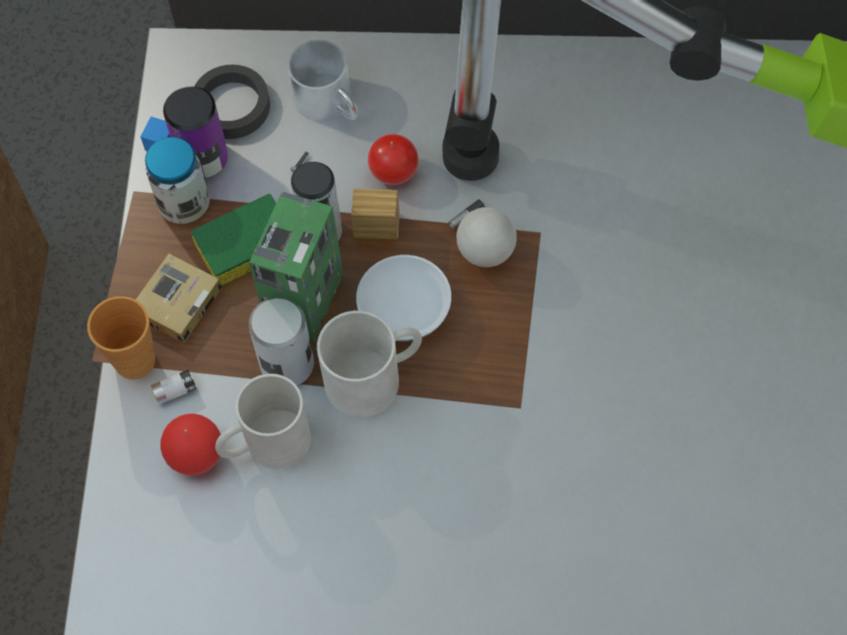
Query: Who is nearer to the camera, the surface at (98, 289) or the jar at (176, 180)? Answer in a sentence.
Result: Looking at the surface at (98, 289) and the jar at (176, 180), the camera sits closer to the jar at (176, 180).
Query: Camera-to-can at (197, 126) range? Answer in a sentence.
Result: The can at (197, 126) is at a depth of 2.01m.
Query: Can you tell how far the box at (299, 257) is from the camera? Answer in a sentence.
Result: The box at (299, 257) appears at a camera distance of 1.86m.
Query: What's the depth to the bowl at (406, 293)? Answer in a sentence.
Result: The camera is separated from the bowl at (406, 293) by 2.03m.
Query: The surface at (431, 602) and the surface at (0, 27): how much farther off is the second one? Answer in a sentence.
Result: The camera's distance to the surface at (0, 27) is greater than its distance to the surface at (431, 602) by 1.18m.
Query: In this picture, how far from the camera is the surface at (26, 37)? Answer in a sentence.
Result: Measured from the camera, the surface at (26, 37) is 3.03m away.
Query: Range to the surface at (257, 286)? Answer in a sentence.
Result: The camera is separated from the surface at (257, 286) by 1.91m.
